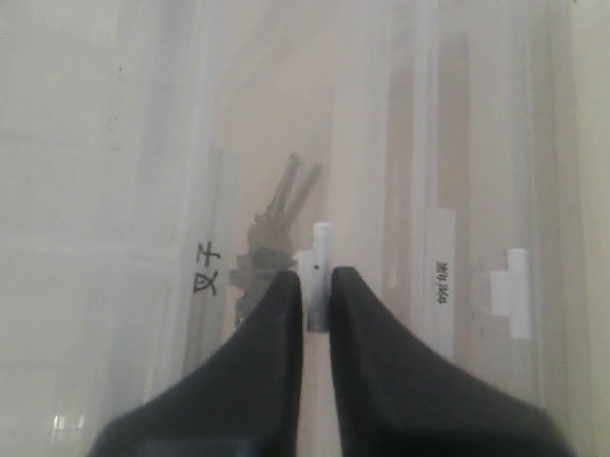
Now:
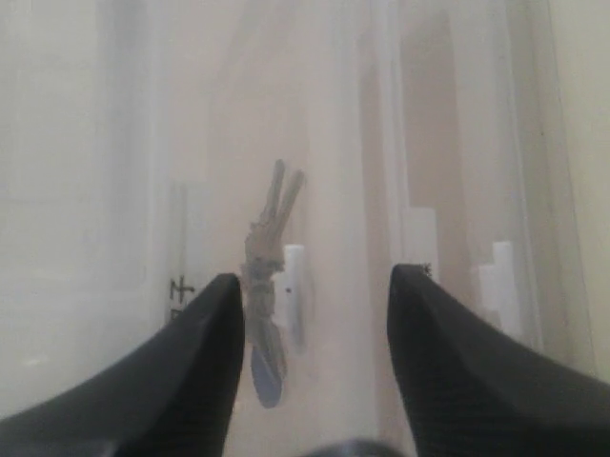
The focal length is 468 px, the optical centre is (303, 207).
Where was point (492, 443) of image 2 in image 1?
on the gripper
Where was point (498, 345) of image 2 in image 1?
on the gripper
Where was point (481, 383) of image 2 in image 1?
on the gripper
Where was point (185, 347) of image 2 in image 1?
on the gripper
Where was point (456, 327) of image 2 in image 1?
on the gripper
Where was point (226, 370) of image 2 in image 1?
on the gripper
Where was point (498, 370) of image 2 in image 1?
on the gripper
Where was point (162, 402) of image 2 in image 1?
on the gripper
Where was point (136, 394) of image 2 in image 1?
on the gripper
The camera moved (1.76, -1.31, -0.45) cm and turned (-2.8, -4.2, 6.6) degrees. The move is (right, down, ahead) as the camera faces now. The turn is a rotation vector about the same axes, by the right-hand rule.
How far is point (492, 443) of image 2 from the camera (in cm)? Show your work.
Match in image 1: it moves with the camera, so can't triangulate
Estimated depth ≈ 5.0 cm
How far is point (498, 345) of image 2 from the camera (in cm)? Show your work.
Match in image 1: it moves with the camera, so can't triangulate
Estimated depth ≈ 7.8 cm
